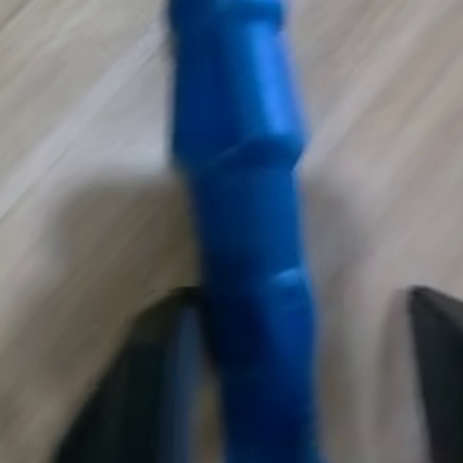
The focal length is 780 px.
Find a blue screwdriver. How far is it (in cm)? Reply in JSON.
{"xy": [244, 224], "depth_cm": 11.6}
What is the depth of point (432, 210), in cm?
13.8
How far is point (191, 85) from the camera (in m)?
0.115
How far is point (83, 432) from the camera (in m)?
0.090
